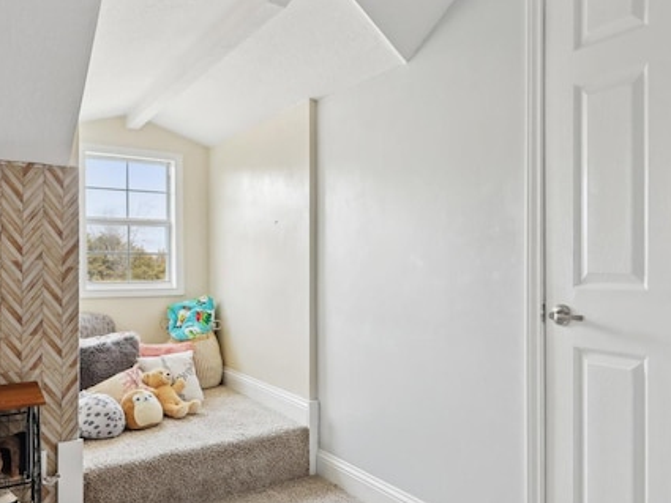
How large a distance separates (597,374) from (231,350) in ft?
8.77

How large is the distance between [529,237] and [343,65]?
4.22 ft

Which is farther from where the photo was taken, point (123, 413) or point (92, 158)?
point (92, 158)

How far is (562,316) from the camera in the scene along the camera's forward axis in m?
1.75

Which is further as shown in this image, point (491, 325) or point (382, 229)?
point (382, 229)

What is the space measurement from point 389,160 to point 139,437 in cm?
180

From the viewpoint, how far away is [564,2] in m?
1.79

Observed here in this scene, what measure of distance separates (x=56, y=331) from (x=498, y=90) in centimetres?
197

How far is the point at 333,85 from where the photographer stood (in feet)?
9.28

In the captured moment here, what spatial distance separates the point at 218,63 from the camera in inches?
115

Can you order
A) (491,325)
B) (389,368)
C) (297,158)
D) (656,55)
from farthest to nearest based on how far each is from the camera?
(297,158) → (389,368) → (491,325) → (656,55)

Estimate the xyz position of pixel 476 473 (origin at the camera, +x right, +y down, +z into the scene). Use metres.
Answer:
(0.52, 0.82, 2.06)

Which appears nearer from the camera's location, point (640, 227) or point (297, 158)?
point (640, 227)

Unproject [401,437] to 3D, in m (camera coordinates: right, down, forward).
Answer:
(0.29, 0.81, 2.43)

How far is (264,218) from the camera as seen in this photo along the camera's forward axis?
346 cm

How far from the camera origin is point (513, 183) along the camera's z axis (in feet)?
6.37

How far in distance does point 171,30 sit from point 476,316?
70.0 inches

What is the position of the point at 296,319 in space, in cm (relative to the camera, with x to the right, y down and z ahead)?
(-21, 37, 312)

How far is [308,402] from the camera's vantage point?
2970 millimetres

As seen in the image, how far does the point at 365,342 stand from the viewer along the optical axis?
8.73 feet

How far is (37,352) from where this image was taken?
2327 mm

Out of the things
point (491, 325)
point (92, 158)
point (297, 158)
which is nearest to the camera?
point (491, 325)

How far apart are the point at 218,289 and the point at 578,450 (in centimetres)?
287
